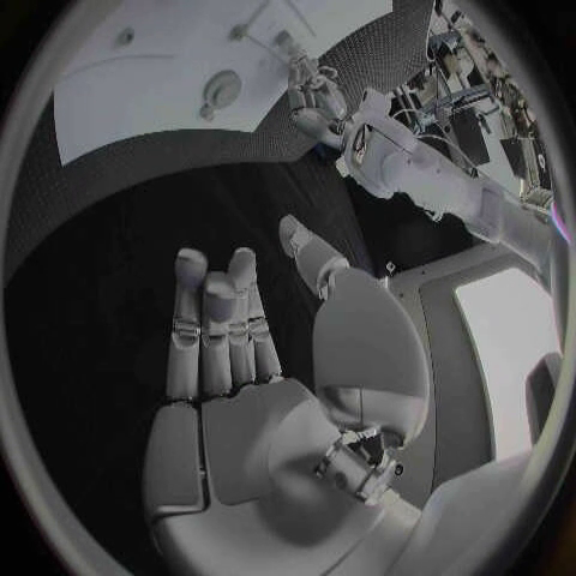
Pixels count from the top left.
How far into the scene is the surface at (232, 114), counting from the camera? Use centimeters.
23.7 cm, roughly.
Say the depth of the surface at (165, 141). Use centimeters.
About 18.7 cm.
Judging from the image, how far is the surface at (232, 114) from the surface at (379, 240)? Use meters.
roughly 3.124 m
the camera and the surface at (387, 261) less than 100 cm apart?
no
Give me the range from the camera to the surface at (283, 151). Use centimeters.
The surface at (283, 151) sits about 53.8 cm away.
